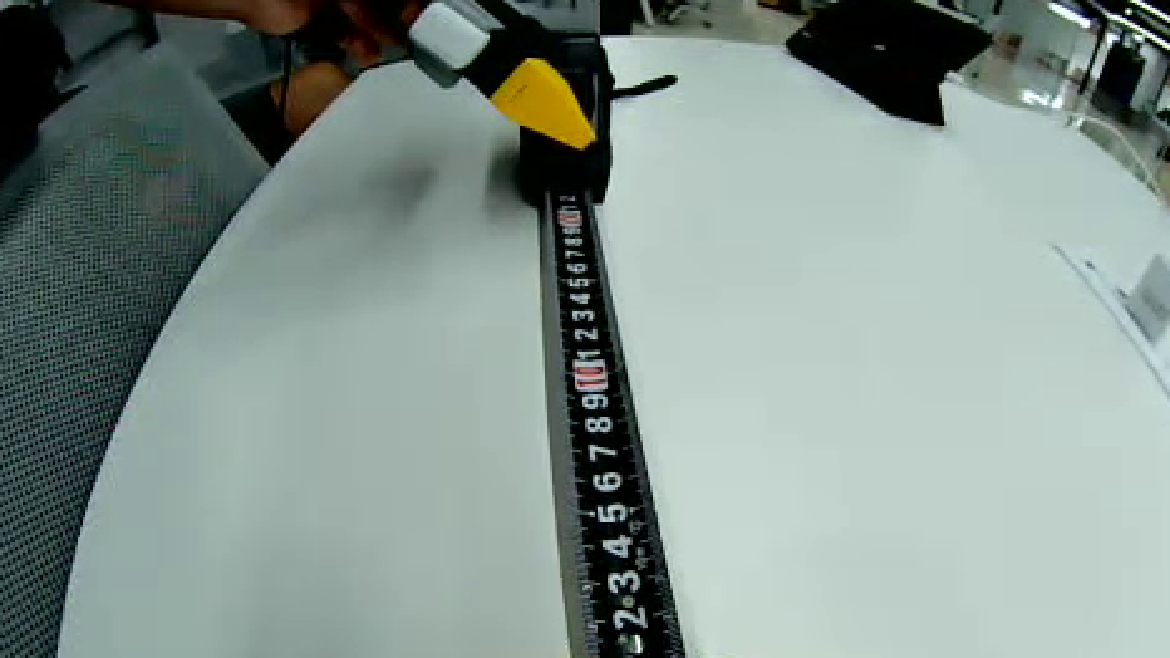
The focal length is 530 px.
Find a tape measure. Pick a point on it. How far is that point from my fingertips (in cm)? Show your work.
Where the fingertips would meet: pixel (662, 648), depth ≈ 12.5 cm
Tape measure: pixel (621, 593), depth ≈ 12.3 cm
Ahead = object depth − fingertip depth = 12.3 − 12.5 = -0.2 cm
Right of the fingertips ≈ -1.0 cm
Down from the fingertips ≈ -1.6 cm
Straight-line distance = √(ahead² + right² + down²) = √((-0.2)² + (-1.0)² + (-1.6)²) = 1.9 cm
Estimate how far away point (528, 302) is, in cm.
21.3
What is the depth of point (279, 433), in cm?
16.5
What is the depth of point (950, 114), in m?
0.468
